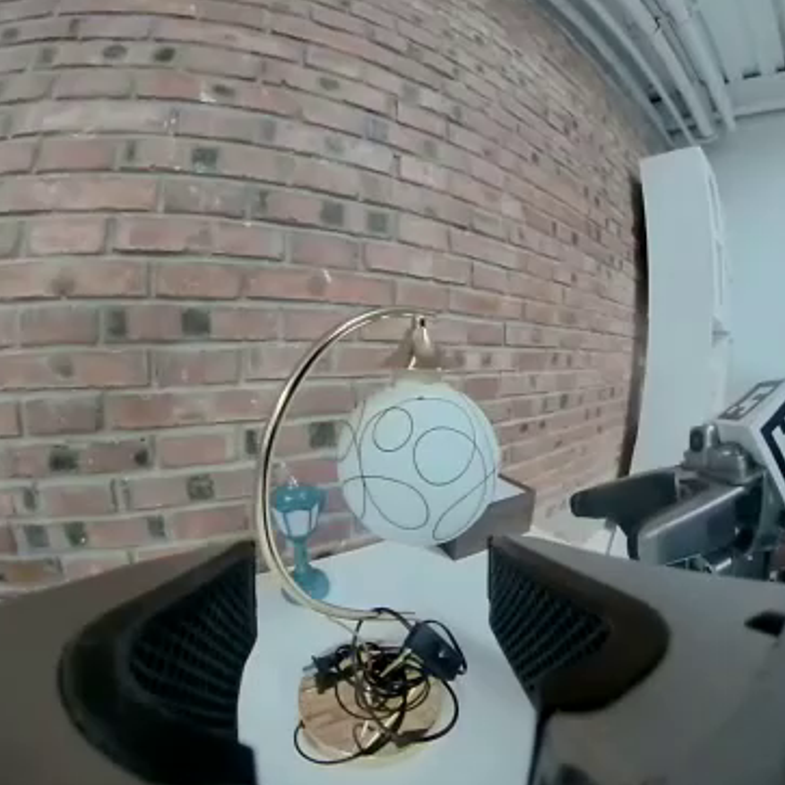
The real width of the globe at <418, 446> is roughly 12 cm.
